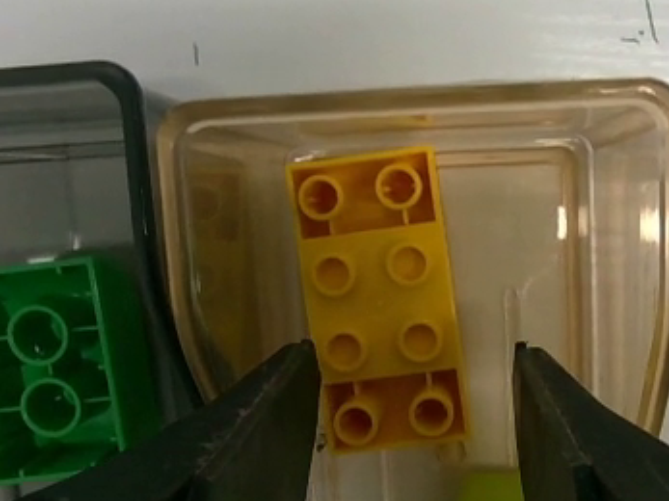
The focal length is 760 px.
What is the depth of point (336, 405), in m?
0.16
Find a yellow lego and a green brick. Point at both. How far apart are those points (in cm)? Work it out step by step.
Yellow lego: pixel (369, 212), depth ≈ 16.0 cm
Green brick: pixel (51, 332), depth ≈ 16.4 cm
Gap in the image plane ≈ 7.5 cm
Depth gap = 16.4 - 16.0 = 0.4 cm
Straight-line distance = sqrt(gap in the image plane^2 + depth gap^2) = sqrt(7.5^2 + 0.4^2) = 7.5 cm
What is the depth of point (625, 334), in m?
0.18
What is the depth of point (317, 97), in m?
0.11
